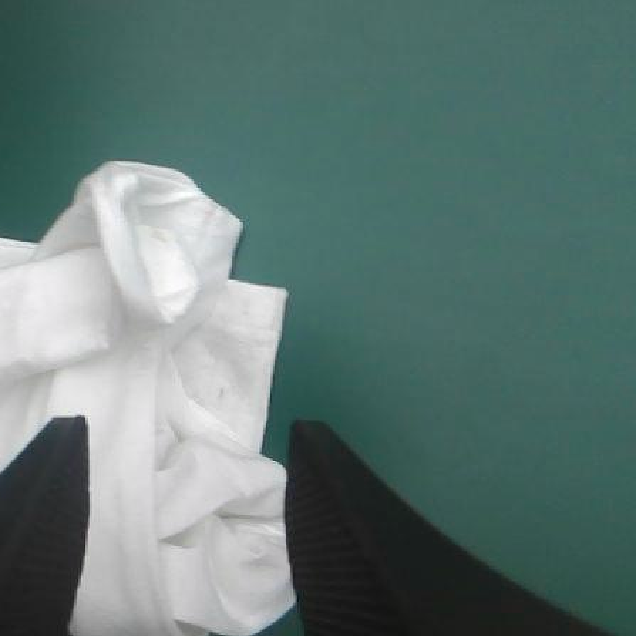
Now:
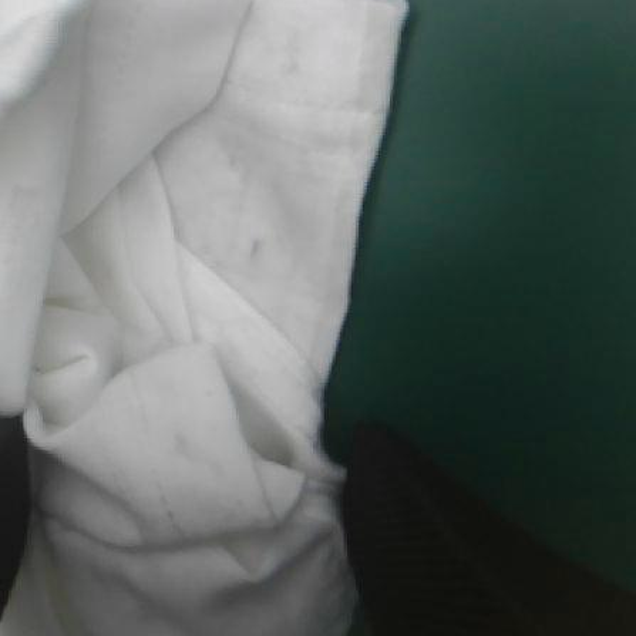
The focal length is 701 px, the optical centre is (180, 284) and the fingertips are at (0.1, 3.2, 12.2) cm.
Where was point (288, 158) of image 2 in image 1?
[241, 349]
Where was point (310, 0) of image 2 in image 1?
[253, 288]
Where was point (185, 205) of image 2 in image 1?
[186, 373]
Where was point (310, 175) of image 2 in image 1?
[251, 357]
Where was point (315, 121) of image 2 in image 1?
[255, 334]
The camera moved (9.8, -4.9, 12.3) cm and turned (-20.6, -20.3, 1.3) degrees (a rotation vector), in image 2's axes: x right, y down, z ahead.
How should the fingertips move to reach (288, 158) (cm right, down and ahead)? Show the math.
Match in image 1: (241, 349)
Lens distortion: small
Without the rotation = (241, 349) rotated by (20.6, 20.3, -1.3) degrees = (520, 78)
Shift in x = 520 − 288 = 232 px
Pixels from centre = 520 − 180 = 340 px
Depth = (focal length × move right − pixels from centre × move ahead) / shift = (701 × 9.8 − 340 × 12.3) / 232 = (6869.8 − 4182) / 232 = 2687.8 / 232 = 11.6 cm
Right of the camera = (x − centre x) × depth / focal length = (288 − 180) × 11.6 / 701 = 1.8 cm
Down from the camera = (y − centre y) × depth / focal length = (158 − 284) × 11.6 / 701 = -2.1 cm
Offset = (right, down, depth) − fingertips = (1.8, -2.1, 11.6) − (0.1, 3.2, 12.2) = (1.7, -5.3, -0.6) cm
Between the fingers? no
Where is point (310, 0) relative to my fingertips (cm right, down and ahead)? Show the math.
Match in image 1: (253, 288)
Lens distortion: small
Without the rotation = (253, 288) rotated by (20.6, 20.3, -1.3) degrees = (541, 2)
Shift in x = 541 − 310 = 231 px
Pixels from centre = 541 − 180 = 361 px
Depth = (focal length × move right − pixels from centre × move ahead) / shift = (701 × 9.8 − 361 × 12.3) / 231 = (6869.8 − 4440.3) / 231 = 2429.5 / 231 = 10.5 cm
Right of the camera = (x − centre x) × depth / focal length = (310 − 180) × 10.5 / 701 = 1.9 cm
Down from the camera = (y − centre y) × depth / focal length = (0 − 284) × 10.5 / 701 = -4.3 cm
Offset = (right, down, depth) − fingertips = (1.9, -4.3, 10.5) − (0.1, 3.2, 12.2) = (1.8, -7.5, -1.7) cm
Between the fingers? no
